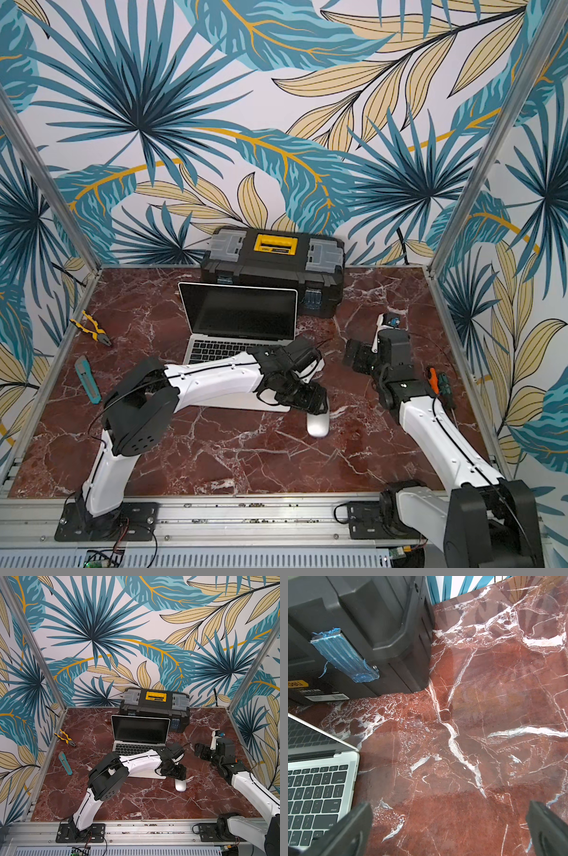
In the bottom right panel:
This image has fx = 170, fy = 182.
the blue-filmed latch located at (x=345, y=657) left-right offset from the gripper axis ... left: 13 cm
end effector approach offset of the blue-filmed latch located at (x=345, y=657) ... 15 cm
the blue-filmed latch located at (x=345, y=657) vertical misalignment, end effector frame ... up: 6 cm
